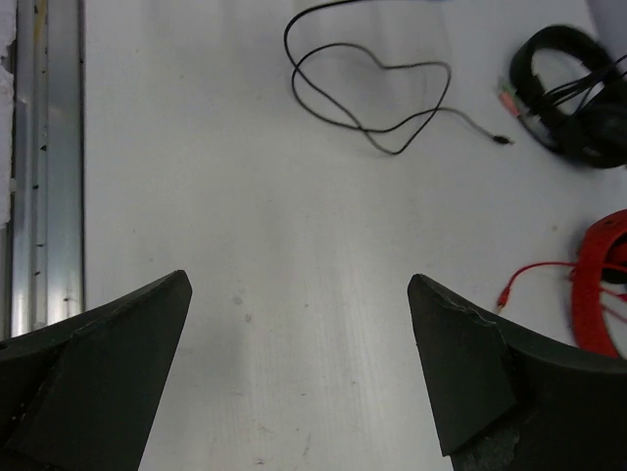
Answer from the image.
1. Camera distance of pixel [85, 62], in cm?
28.7 centimetres or so.
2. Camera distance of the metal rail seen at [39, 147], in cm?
26.2 centimetres or so.
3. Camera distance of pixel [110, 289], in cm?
25.7 centimetres or so.
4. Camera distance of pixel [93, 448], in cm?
8.7 centimetres or so.
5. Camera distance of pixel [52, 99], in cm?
27.4 centimetres or so.
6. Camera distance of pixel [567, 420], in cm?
6.1 centimetres or so.
